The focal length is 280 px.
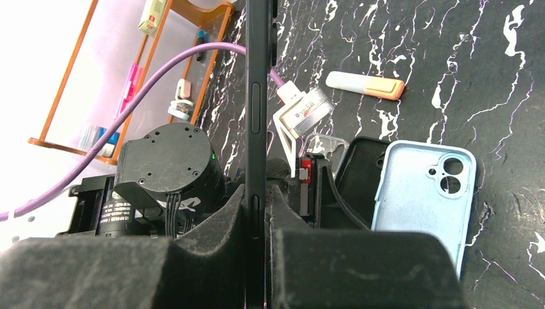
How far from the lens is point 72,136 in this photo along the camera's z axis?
0.718m

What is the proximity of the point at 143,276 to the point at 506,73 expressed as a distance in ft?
1.091

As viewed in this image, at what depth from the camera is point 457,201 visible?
0.816 ft

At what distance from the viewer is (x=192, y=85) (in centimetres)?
79.1

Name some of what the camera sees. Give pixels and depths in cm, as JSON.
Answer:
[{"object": "black phone", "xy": [258, 77], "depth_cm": 9.9}, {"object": "white-and-orange stick", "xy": [365, 85], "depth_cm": 34.9}, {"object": "light-blue phone case", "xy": [421, 193], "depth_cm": 26.8}]

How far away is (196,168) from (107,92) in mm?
736

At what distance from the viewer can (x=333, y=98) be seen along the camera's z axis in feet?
1.322

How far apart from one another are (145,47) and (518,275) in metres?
0.889

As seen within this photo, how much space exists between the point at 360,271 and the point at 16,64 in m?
0.895

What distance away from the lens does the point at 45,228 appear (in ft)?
0.766

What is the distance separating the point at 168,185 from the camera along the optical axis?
17.4cm

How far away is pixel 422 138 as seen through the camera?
0.293 m

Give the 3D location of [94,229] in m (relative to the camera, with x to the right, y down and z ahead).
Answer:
(-0.150, 0.060, 0.231)

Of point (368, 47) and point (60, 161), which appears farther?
point (60, 161)

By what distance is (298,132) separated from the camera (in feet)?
0.753

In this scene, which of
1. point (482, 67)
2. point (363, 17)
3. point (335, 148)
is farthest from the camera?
point (363, 17)

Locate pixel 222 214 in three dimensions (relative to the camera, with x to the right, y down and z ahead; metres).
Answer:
(-0.018, 0.020, 0.099)

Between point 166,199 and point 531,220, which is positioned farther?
point 531,220
